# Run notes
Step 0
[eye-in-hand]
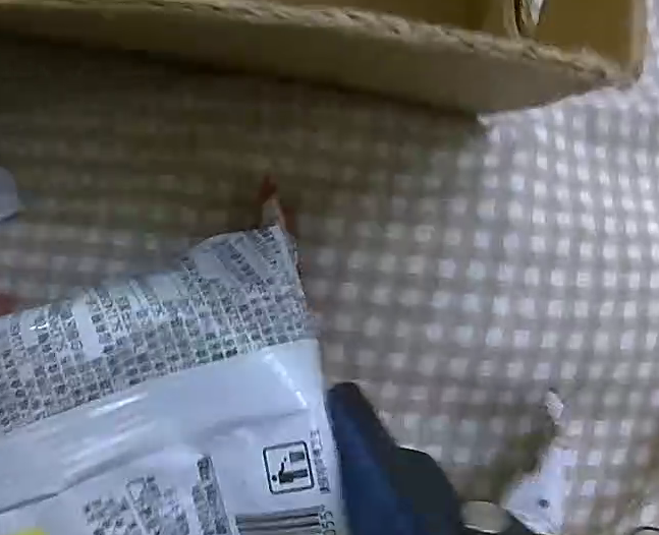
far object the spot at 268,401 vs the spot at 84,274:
the spot at 84,274
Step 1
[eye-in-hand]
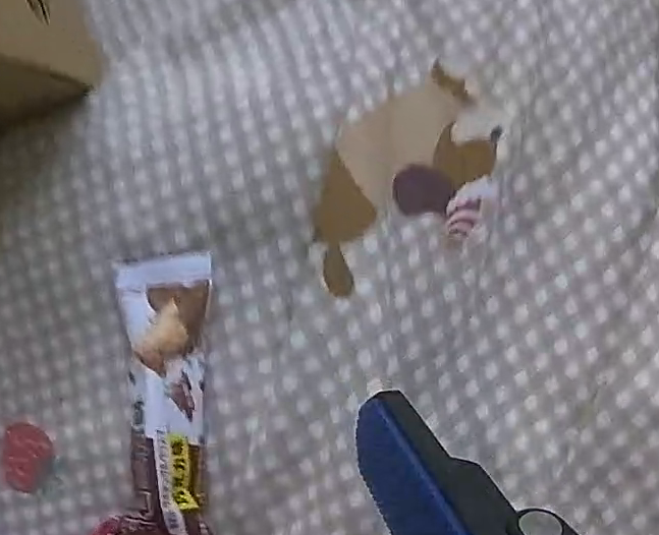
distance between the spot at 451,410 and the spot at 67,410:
11.1 cm
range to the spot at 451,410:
16.3 cm
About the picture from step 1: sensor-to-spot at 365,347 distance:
16.5 cm
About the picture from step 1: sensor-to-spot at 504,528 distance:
8.1 cm
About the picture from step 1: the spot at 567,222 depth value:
16.7 cm
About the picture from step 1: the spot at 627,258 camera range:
16.2 cm
